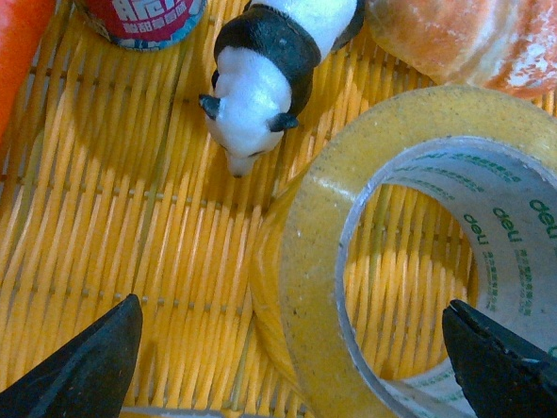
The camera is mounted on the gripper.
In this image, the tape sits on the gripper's right.
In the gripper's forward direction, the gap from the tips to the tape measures 1.0 inches.
